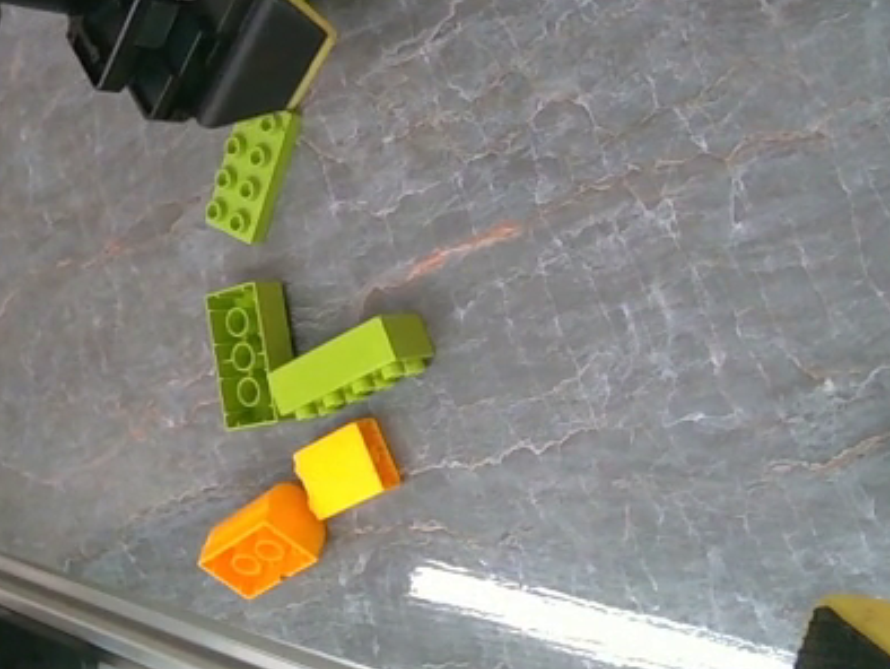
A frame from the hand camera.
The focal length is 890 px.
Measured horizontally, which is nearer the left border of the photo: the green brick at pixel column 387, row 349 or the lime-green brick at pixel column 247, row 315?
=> The lime-green brick.
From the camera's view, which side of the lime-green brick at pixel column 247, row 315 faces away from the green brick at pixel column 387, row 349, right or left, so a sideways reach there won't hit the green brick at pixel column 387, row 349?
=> Left.
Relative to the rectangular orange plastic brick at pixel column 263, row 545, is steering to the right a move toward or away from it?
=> Away from.
